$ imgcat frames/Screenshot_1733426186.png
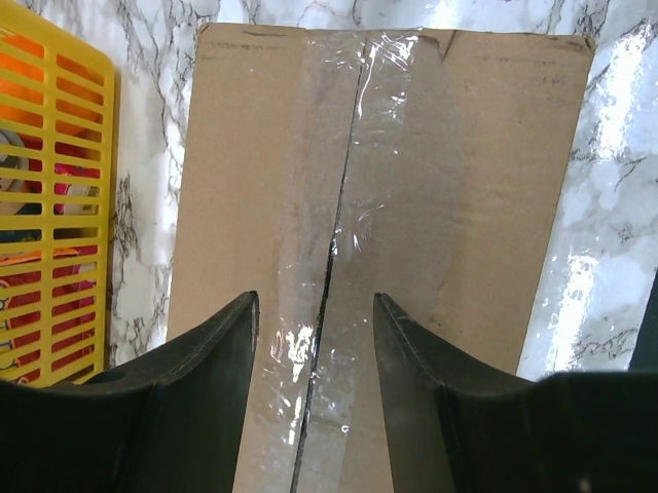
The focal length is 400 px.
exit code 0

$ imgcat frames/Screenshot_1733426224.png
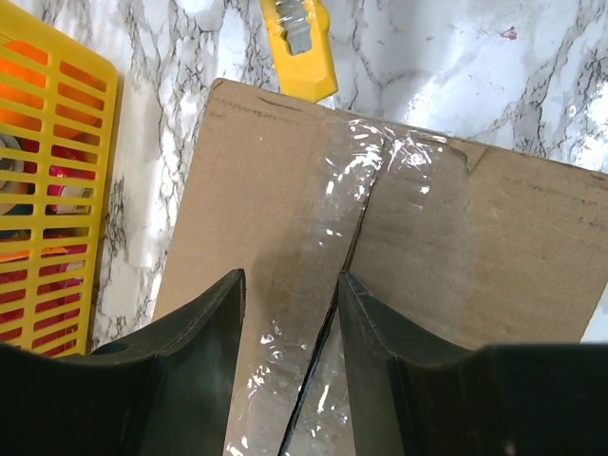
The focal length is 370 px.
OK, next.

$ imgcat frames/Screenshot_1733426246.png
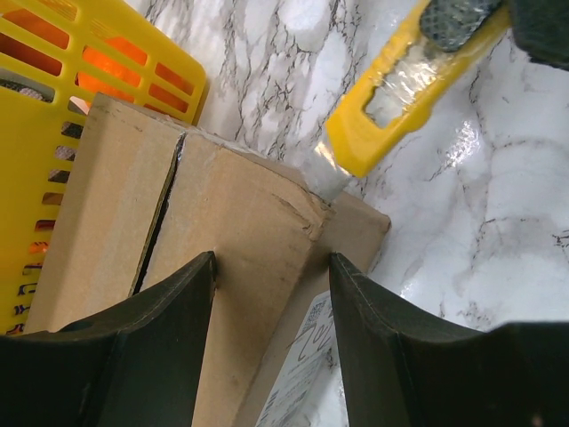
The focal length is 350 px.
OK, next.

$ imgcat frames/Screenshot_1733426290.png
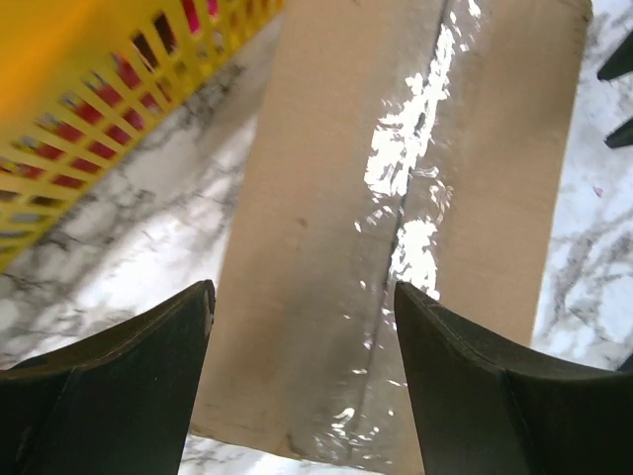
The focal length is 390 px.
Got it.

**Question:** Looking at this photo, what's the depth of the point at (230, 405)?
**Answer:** Maybe 18.2 centimetres.

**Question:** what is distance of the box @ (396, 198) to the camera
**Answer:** Approximately 19.2 centimetres.

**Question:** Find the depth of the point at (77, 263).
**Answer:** About 28.2 centimetres.

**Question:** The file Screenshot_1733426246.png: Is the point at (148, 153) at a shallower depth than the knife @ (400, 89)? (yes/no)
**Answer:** No.

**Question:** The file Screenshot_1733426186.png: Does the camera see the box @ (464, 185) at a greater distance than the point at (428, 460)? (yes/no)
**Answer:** Yes.

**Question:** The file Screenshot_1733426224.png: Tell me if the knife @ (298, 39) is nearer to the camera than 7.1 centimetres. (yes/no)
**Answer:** No.

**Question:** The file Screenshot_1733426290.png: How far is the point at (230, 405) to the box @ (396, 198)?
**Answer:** The distance is about 12.7 centimetres.

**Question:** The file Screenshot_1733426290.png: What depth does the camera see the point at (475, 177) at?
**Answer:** Roughly 19.7 centimetres from the viewpoint.

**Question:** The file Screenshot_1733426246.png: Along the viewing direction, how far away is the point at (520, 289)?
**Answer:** Roughly 18.2 centimetres.

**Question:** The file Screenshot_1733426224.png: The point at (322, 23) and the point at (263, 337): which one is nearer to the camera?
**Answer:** It's the point at (322, 23).

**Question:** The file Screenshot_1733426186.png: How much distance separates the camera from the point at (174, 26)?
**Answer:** Looks like 30.5 centimetres.

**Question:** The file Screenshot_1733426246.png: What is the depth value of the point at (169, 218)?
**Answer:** 16.4 centimetres, roughly.

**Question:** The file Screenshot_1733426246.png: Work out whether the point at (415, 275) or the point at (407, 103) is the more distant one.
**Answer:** The point at (415, 275) lies farther out.

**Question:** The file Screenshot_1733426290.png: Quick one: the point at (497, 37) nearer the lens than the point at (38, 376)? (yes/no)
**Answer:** No.

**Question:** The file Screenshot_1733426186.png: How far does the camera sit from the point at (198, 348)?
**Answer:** Close to 9.2 centimetres.

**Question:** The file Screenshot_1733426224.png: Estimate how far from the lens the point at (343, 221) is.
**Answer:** Roughly 14.7 centimetres from the viewpoint.

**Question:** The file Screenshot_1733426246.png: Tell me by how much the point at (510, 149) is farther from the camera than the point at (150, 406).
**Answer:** 10.8 centimetres.

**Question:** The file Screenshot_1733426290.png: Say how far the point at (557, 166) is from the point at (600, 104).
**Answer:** About 17.9 centimetres, straight-line.

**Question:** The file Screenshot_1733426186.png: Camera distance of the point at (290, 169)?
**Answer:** About 17.2 centimetres.

